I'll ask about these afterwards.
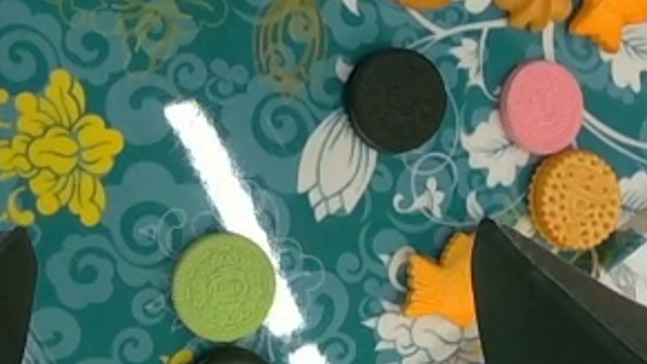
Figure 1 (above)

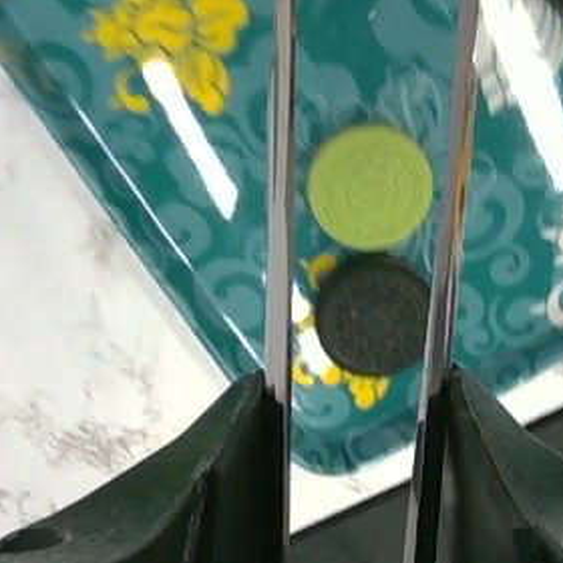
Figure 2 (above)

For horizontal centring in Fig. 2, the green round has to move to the left.
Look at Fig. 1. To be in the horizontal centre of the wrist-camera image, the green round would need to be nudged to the right.
